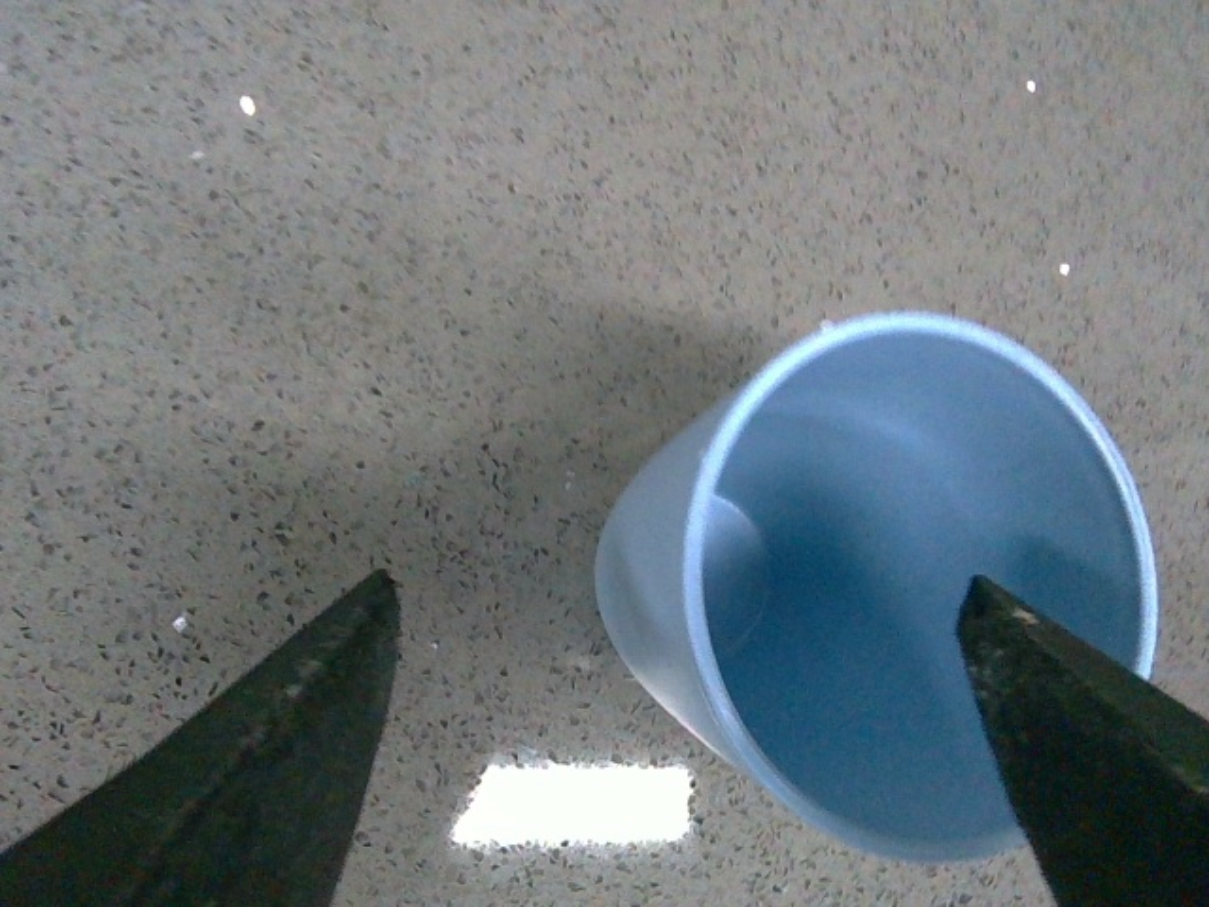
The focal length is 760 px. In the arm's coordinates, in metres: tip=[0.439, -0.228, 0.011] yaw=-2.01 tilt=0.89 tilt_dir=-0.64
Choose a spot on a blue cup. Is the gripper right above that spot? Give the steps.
Blue cup: pixel (790, 556)
Spot straight below the gripper: (679, 602)
Offset right in the picture ≈ 0.060 m
Offset up in the picture ≈ 0.027 m
Picture right, in the arm's axes = (cos(yaw), sin(yaw)) = (cos(-2.01), sin(-2.01)) = (-0.425, -0.905)
Picture up, in the arm's axes = (-sin(yaw), cos(yaw)) = (0.905, -0.425)
Move = offset right × picture right + offset up × picture up = 0.060 × (-0.425, -0.905) + 0.027 × (0.905, -0.425) = (-0.001, -0.066) m
Target = tip + move = (0.439, -0.228) + (-0.001, -0.066) = (0.438, -0.294) m
Length of the move = √((-0.001)² + (-0.066)²) = 0.066 m
Lined up (within 0.02 m)? 0.066 ≥ 0.02, so no
